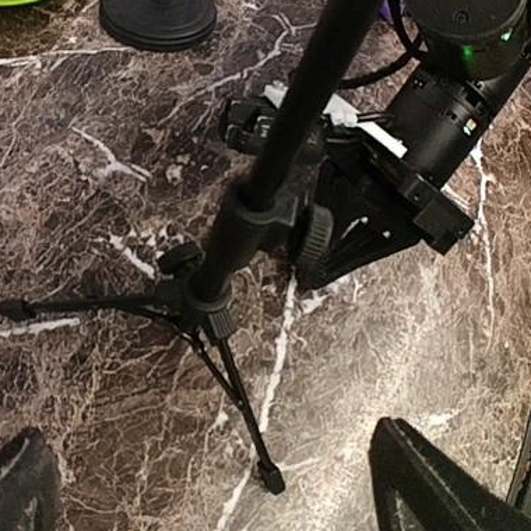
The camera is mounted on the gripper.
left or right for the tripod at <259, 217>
Right
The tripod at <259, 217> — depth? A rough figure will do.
~6 inches
